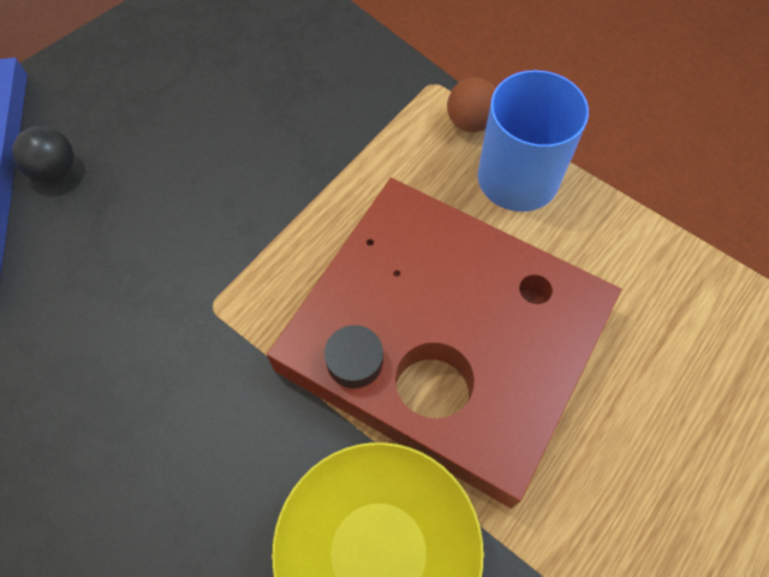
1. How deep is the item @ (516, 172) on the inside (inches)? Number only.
2.9
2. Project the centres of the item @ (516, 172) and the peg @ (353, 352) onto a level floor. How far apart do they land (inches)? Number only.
7.7
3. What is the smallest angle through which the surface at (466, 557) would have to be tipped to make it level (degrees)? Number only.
54
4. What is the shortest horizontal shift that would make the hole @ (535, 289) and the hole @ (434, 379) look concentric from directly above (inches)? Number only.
3.5
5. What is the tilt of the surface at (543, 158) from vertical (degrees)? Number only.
0
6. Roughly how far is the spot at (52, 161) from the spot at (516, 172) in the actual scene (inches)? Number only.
12.8
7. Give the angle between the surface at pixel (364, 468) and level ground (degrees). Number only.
50
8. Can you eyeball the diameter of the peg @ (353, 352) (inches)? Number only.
1.4
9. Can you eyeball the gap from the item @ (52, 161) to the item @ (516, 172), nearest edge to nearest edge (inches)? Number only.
11.7
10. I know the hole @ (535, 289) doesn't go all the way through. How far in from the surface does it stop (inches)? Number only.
0.8
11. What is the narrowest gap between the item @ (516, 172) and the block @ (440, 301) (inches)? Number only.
1.4
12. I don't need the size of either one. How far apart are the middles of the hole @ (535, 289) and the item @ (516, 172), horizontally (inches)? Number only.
4.3
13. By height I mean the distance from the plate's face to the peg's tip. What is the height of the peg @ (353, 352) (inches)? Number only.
0.6
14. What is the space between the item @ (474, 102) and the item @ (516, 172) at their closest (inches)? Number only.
0.4
